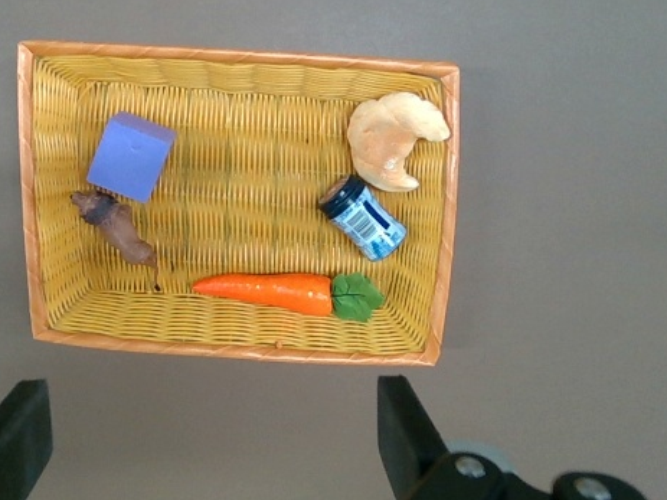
<question>Need depth of the basket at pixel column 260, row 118 from the camera.</question>
<answer>It's about 0.555 m away.</answer>
<question>If the gripper were to line up with the basket, would it shift left or right?</question>
<answer>Right.</answer>
